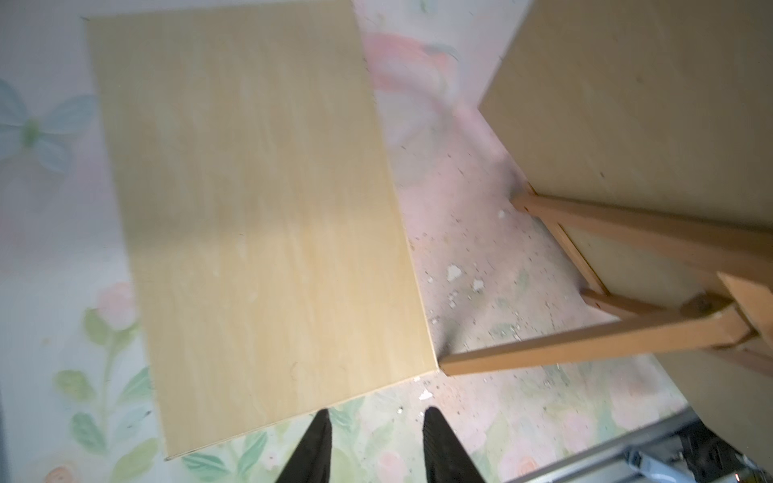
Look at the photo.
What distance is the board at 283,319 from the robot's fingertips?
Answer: 230 mm
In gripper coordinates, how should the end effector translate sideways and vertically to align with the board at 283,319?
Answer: left: 105 mm, down: 103 mm
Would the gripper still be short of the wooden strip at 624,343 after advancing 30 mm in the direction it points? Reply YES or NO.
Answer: YES
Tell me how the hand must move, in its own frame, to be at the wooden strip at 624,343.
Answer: right: 165 mm, down: 40 mm, forward: 75 mm
